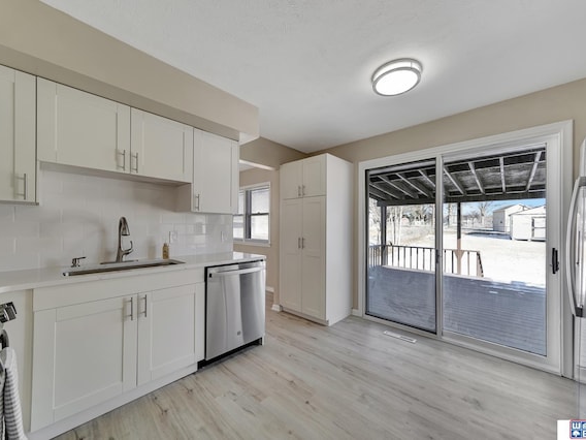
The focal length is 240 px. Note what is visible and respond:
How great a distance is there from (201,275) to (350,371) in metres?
1.59

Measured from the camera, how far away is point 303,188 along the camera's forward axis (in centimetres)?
336

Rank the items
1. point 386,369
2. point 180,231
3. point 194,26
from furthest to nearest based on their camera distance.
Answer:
point 180,231 > point 386,369 > point 194,26

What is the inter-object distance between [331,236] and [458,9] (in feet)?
7.72

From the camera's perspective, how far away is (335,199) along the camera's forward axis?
128 inches

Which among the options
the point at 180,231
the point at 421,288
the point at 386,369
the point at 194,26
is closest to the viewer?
the point at 194,26

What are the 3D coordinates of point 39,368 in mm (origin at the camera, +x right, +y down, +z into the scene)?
(-1456, 854, 1457)

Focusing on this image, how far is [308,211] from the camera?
329cm

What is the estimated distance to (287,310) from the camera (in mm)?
3602

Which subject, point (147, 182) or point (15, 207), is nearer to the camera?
point (15, 207)

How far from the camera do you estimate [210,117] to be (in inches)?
88.8

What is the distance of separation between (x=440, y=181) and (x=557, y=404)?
6.90ft

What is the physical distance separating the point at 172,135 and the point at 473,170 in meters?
3.18

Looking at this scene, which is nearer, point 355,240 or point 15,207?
point 15,207

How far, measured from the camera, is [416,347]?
99.6 inches

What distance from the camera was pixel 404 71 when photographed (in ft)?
6.15

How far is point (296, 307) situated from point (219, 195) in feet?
6.27

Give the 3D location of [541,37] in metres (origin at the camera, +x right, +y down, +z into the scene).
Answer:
(1.68, -1.23, 1.54)

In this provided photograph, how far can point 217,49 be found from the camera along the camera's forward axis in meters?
1.80

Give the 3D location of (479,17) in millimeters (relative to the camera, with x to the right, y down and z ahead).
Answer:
(1149, -1247, 1423)

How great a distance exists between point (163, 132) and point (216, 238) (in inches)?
49.1

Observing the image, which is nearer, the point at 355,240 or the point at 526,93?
the point at 526,93

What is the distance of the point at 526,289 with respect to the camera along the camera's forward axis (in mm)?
2348
